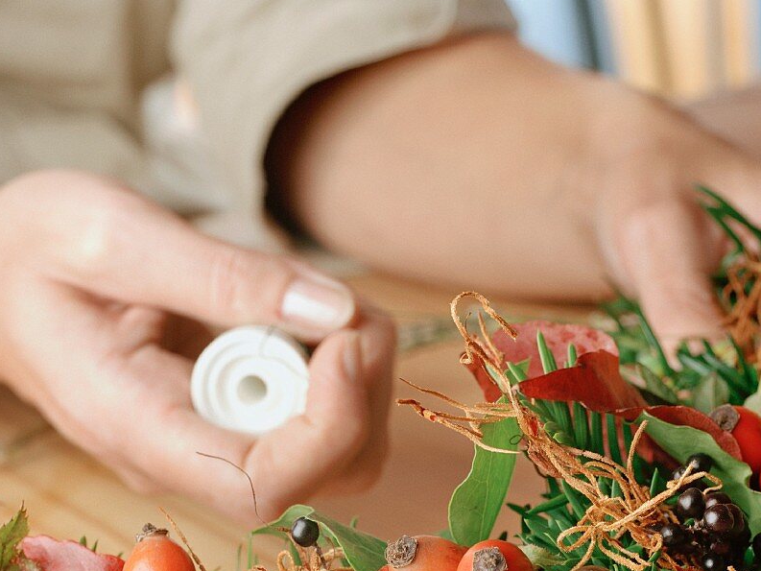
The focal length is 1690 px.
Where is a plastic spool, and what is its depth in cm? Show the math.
Pixel: (250, 380)
Edges: (191, 394), (307, 367)
Span in the image = sqrt((307 - 191)^2 + (394 - 367)^2) = 119 px
Physical span: about 2.9 cm
Distance from the camera = focal length * physical span / span in the image = 1690 * 2.9 / 119 = 41.2 cm
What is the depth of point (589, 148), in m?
0.561
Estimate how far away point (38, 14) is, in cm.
61.6
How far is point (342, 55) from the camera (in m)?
0.585
